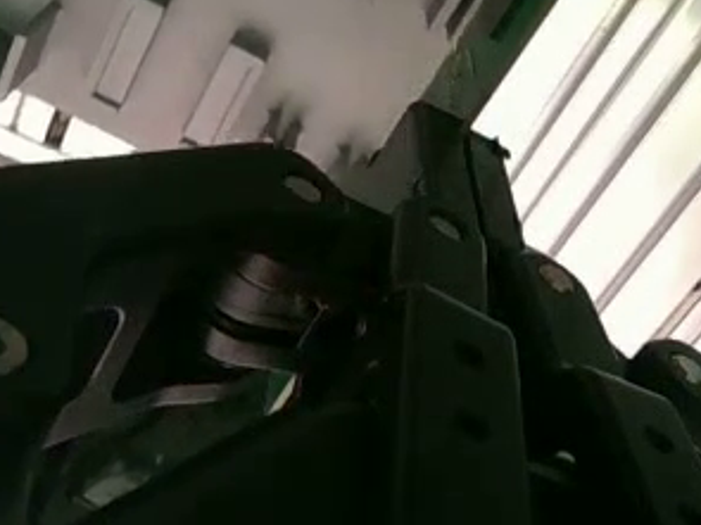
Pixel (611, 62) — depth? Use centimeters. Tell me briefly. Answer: Close to 41.0 centimeters.
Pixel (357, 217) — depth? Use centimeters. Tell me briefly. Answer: Close to 12.2 centimeters.
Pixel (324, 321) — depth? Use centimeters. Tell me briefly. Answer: Close to 11.8 centimeters.
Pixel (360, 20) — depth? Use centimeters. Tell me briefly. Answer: Close to 39.9 centimeters.
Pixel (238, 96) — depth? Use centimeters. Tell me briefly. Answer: Close to 41.1 centimeters.
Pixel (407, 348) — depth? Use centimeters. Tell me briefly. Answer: Close to 9.2 centimeters.
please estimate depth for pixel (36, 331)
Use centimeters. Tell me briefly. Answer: Around 7.8 centimeters.
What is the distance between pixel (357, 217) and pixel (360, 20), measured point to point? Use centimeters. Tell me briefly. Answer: 29.4 centimeters or so.
